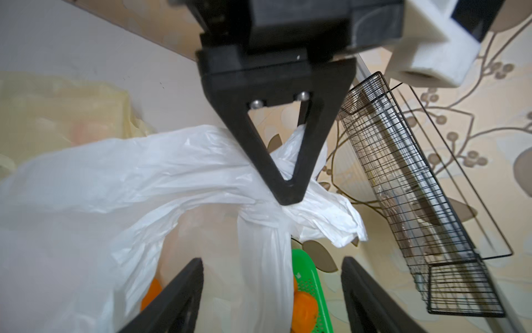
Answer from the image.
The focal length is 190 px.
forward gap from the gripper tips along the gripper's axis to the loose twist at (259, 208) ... 4 centimeters
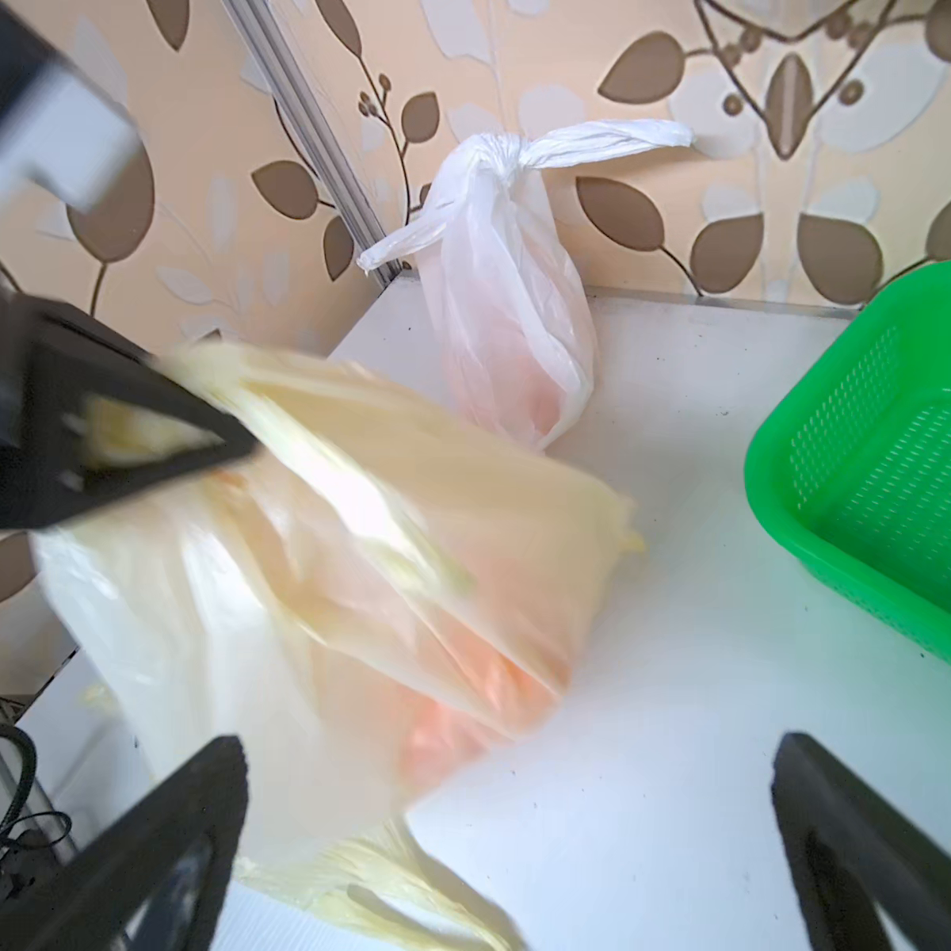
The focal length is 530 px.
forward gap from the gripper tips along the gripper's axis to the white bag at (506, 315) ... 41 centimeters
